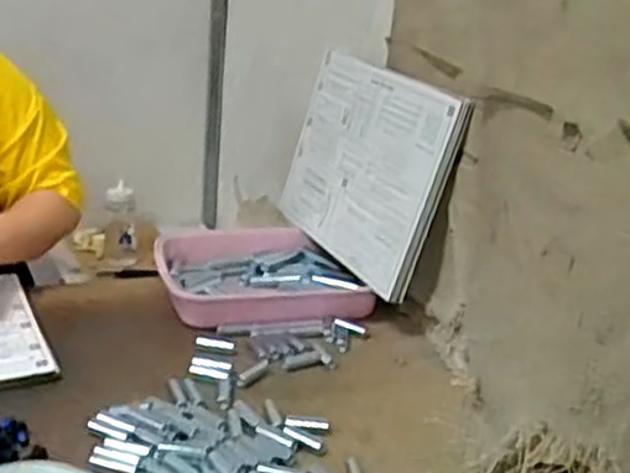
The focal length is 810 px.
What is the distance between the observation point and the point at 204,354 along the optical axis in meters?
1.042

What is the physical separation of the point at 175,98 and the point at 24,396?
4.628 feet

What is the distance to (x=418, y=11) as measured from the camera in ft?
3.880

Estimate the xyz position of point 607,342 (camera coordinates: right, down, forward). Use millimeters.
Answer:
(277, 100, 759)

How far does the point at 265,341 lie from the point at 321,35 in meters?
0.926

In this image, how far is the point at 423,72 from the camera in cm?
114.7

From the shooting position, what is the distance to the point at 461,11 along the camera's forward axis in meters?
1.071

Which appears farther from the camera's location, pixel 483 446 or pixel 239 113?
pixel 239 113

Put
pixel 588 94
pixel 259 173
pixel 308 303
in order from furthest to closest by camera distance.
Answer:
pixel 259 173 → pixel 308 303 → pixel 588 94

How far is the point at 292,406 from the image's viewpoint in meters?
0.958

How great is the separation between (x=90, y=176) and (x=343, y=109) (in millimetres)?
1213

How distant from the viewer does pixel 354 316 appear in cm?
116.4

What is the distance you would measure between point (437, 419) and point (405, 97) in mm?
464

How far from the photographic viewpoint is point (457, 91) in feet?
3.523

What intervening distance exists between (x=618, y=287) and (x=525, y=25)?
0.317 meters

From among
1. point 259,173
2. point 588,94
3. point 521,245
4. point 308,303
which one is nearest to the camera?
point 588,94

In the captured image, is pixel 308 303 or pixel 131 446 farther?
pixel 308 303

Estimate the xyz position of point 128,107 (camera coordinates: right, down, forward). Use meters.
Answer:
(-0.513, -0.355, 2.238)

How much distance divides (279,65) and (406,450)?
123.7 cm

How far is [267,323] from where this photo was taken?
3.703 feet

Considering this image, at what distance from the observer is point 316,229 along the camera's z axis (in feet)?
4.325

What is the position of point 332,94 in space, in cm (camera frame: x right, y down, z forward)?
(2.9, -23.2, 132.7)

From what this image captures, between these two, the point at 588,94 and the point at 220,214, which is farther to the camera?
the point at 220,214
